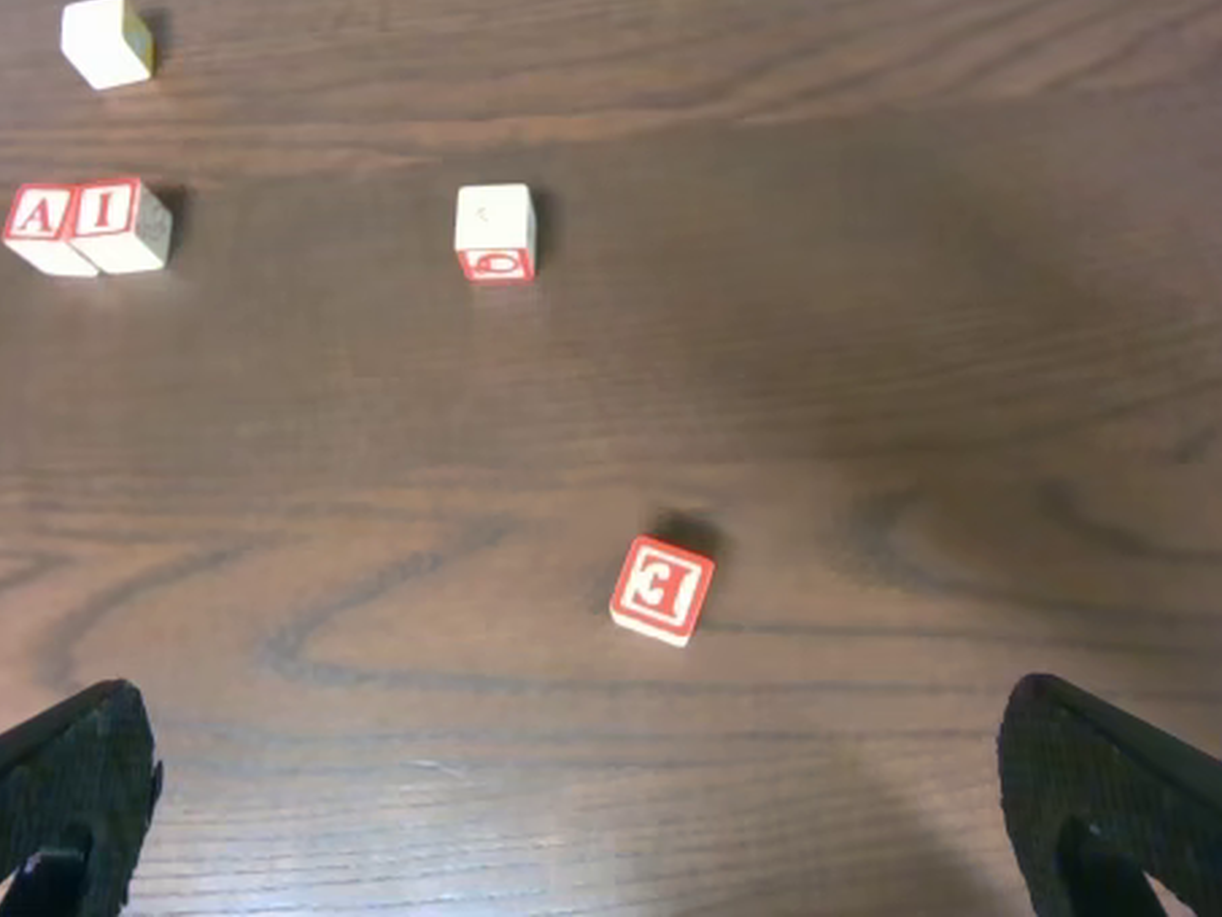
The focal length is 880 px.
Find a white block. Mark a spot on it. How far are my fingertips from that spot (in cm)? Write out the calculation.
Where the fingertips would meet: pixel (562, 749), depth ≈ 9.5 cm
White block: pixel (106, 39), depth ≈ 42.7 cm
Ahead = object depth - fingertip depth = 42.7 - 9.5 = 33.2 cm
Right of the fingertips ≈ -22.5 cm
Down from the fingertips ≈ -22.6 cm
Distance = √(ahead² + right² + down²) = √(33.2² + (-22.5)² + (-22.6)²) = 46.0 cm
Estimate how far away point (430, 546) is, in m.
0.356
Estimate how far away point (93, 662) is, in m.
0.354
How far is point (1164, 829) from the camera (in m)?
0.068
